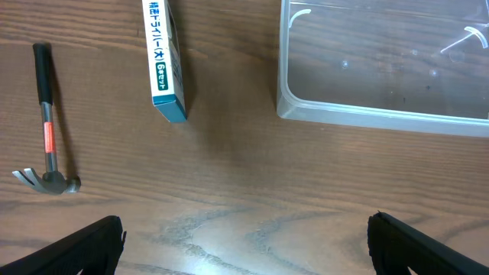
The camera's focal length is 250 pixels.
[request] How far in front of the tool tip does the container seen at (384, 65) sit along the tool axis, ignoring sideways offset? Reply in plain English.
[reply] Moving straight along its axis, the tool tip reaches the level of the container seen at (384, 65) after 0.264 m.
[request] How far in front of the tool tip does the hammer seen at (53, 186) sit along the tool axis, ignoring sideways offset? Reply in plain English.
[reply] Moving straight along its axis, the tool tip reaches the level of the hammer seen at (53, 186) after 0.130 m.
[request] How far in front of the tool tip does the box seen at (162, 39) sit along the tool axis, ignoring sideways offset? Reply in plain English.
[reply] Moving straight along its axis, the tool tip reaches the level of the box seen at (162, 39) after 0.181 m.
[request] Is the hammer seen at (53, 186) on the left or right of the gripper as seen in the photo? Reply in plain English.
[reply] Aligning the TCP with the hammer seen at (53, 186) requires a shift to the left.
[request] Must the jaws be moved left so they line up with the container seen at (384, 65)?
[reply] no
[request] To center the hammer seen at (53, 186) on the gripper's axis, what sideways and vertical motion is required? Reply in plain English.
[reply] To center the hammer seen at (53, 186) on the tool axis, the gripper moves 0.194 m to the left and 0.081 m down.
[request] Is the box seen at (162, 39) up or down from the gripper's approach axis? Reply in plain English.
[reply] In gripper coordinates, the vertical direction toward the box seen at (162, 39) is up.
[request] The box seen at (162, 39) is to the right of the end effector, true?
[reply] no
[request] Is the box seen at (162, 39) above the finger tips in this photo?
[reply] Yes.
